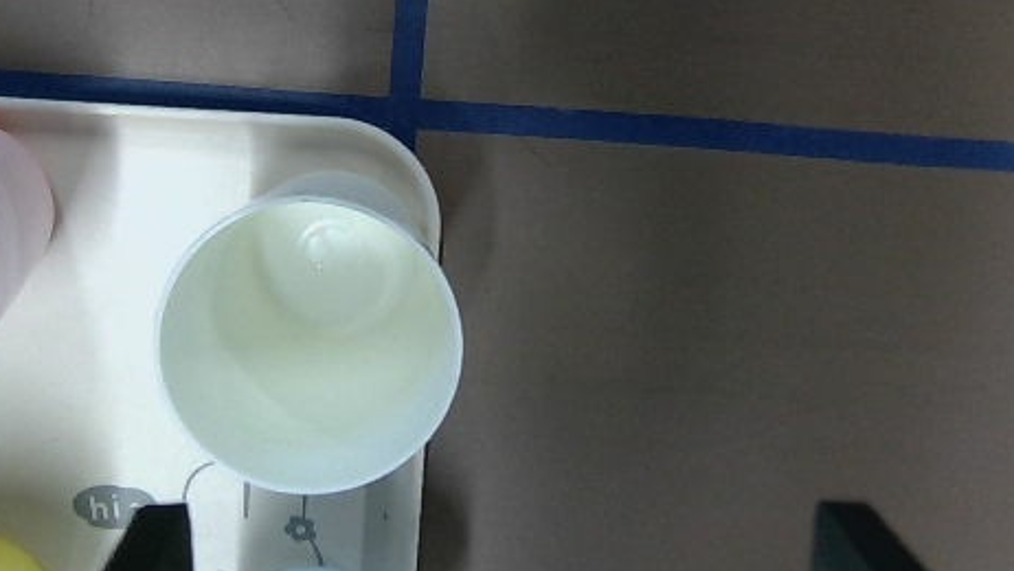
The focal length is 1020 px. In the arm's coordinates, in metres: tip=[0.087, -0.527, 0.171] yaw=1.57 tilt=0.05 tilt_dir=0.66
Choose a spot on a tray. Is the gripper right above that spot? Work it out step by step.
Tray: at (55, 438)
Going straight down, the gripper lands at: (458, 250)
Offset right in the picture ~ -0.137 m
Offset up in the picture ~ -0.062 m
Picture right, in the arm's axes = (cos(yaw), sin(yaw)) = (cos(1.57), sin(1.57)) = (0.001, 1.000)
Picture up, in the arm's axes = (-sin(yaw), cos(yaw)) = (-1.000, 0.001)
Move = offset right * picture right + offset up * picture up = -0.137 * (0.001, 1.000) + (-0.062) * (-1.000, 0.001) = (0.062, -0.137) m
Goal = tip + move = (0.087, -0.527) + (0.062, -0.137) = (0.149, -0.664) m
Distance to move = sqrt(0.062**2 + (-0.137)**2) = 0.150 m
Lined up (within 0.02 m)? 0.150 >= 0.02, so no
